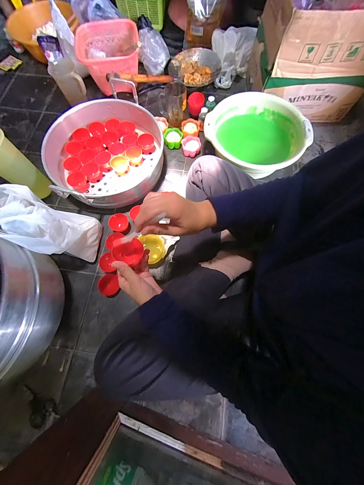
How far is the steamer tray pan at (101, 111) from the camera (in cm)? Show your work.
Opposite edges: (41, 153), (163, 153)
Actual size ≈ 39.9 cm
Size in the image = 163 - 41 = 122 px
Focal length ≈ 190 px
Distance from the camera = focal length · actual size / size in the image = 190 · 39.9 / 122 = 62.1 cm
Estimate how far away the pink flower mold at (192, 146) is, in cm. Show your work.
Opposite edges: (191, 135), (191, 157)
Actual size ≈ 7.9 cm
Size in the image = 157 - 135 = 22 px
Distance from the camera = focal length · actual size / size in the image = 190 · 7.9 / 22 = 68.2 cm
